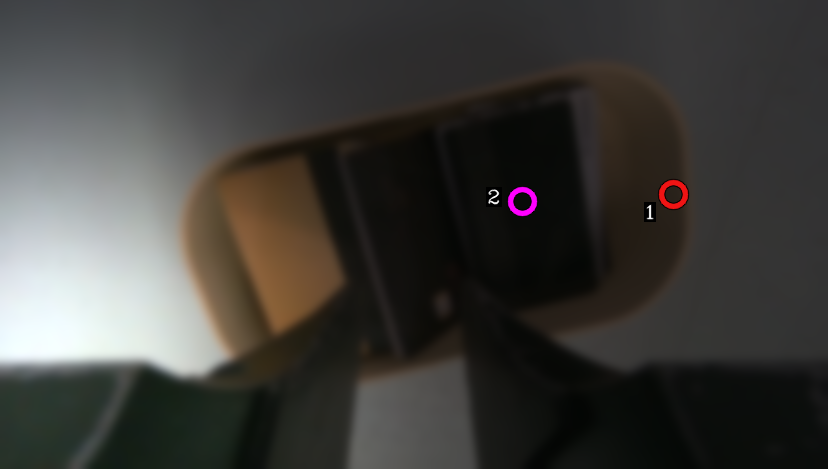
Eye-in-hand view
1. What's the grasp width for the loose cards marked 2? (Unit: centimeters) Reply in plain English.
I'd estimate 6.3 centimeters.
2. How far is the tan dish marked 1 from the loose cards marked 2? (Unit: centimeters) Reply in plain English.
Just about 5.6 centimeters.
